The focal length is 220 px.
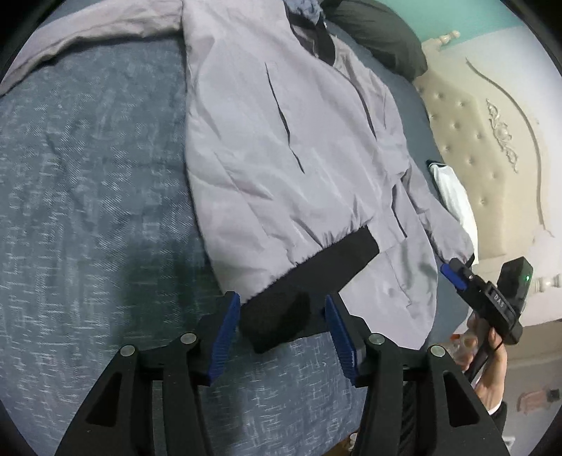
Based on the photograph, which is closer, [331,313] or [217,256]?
[331,313]

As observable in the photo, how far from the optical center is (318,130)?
0.226m

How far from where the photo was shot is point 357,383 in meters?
0.064

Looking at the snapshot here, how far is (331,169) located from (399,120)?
308mm

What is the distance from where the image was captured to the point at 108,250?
102 mm

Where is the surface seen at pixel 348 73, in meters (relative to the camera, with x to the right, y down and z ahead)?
(0.139, -0.339, 0.333)

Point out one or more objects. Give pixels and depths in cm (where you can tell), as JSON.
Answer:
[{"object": "bed", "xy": [88, 175]}, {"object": "jacket", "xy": [281, 147], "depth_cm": 18.9}]

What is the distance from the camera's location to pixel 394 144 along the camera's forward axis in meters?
0.358

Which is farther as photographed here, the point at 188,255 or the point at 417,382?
the point at 188,255

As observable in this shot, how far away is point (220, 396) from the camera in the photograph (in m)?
0.123

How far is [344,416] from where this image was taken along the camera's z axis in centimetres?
18.2

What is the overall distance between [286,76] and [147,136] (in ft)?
0.582

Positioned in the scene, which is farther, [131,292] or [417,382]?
[131,292]

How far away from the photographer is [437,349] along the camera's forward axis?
62 mm

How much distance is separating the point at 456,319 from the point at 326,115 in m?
0.748

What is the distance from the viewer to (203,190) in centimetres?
14.1

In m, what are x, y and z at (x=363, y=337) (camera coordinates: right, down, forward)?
(0.034, 0.041, 0.078)

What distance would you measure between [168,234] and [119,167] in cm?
6.2
